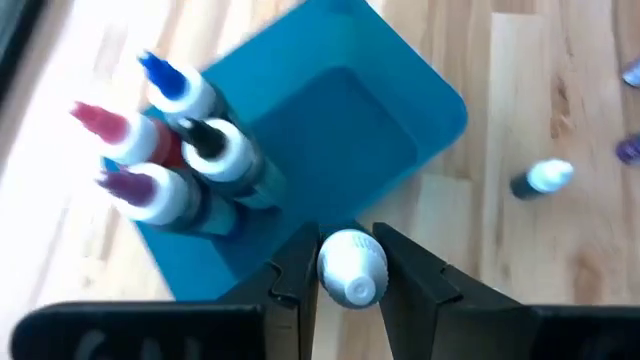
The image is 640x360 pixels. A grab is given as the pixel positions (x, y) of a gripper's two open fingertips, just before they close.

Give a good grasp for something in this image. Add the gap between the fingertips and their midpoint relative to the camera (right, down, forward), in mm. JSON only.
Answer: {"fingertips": [[514, 150], [551, 218]], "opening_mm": 48, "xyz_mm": [136, 1, 208]}

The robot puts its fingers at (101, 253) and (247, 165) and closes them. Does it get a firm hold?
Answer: No

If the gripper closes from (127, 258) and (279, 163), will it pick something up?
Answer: No

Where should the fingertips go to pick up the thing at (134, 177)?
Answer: [[92, 197], [233, 102]]

